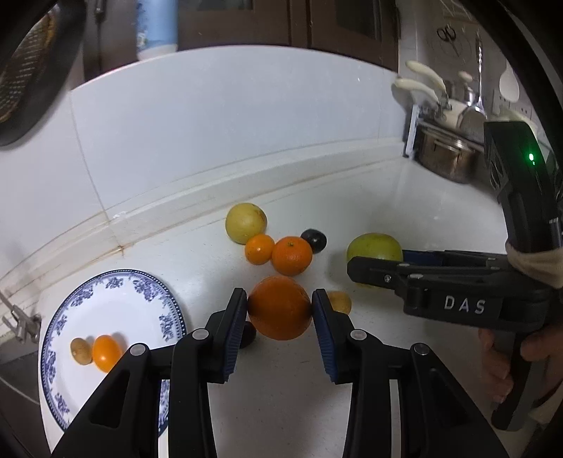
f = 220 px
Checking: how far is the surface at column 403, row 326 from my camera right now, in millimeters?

168 millimeters

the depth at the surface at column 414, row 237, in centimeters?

26.3 centimeters

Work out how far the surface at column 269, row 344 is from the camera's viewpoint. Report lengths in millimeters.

167 millimeters

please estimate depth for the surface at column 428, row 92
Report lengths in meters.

0.341 meters

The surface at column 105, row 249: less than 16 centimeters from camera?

No

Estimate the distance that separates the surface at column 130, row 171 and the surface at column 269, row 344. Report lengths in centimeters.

27.1 centimeters

